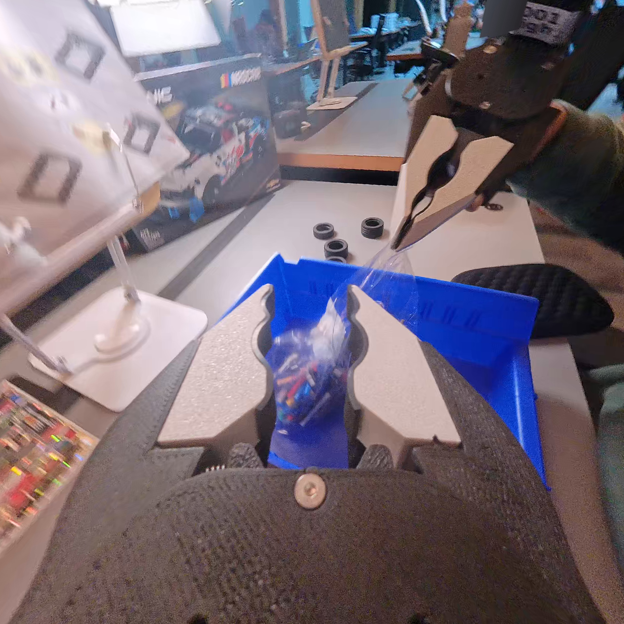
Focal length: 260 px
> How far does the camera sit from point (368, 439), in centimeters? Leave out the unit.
7.1
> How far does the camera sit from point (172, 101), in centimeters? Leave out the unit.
46.3
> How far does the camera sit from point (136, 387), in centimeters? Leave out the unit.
33.6
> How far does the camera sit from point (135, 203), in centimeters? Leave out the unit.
32.3
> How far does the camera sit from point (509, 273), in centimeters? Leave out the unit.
38.6
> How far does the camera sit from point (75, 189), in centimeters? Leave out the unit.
27.4
